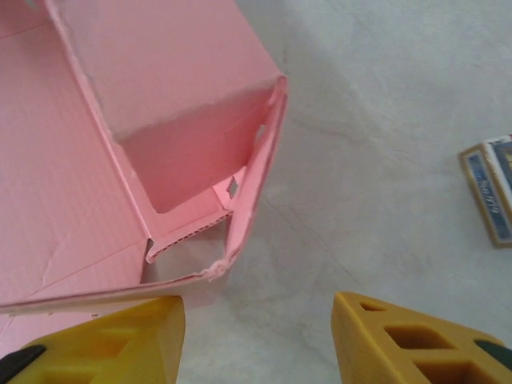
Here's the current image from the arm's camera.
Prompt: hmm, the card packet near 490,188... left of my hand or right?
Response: right

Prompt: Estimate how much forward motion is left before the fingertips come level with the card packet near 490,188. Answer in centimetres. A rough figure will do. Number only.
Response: 9

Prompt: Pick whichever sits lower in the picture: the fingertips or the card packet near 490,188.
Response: the fingertips

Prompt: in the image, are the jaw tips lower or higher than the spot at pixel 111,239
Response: lower

